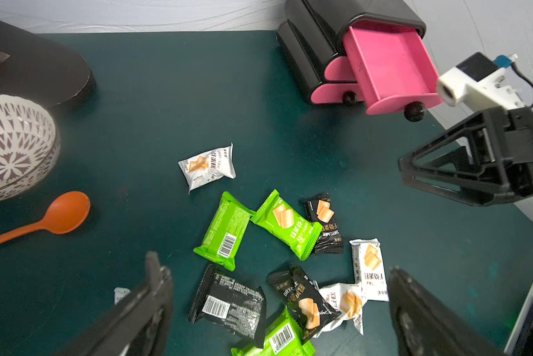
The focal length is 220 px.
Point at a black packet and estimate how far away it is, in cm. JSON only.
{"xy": [233, 305], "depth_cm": 23.1}
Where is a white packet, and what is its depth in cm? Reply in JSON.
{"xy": [216, 159], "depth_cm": 30.8}
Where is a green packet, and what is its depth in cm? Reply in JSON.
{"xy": [218, 247], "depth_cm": 26.0}
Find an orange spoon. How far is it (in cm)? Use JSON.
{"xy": [69, 208], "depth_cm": 23.2}
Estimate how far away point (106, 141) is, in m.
0.29
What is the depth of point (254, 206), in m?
0.31
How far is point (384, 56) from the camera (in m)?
0.38
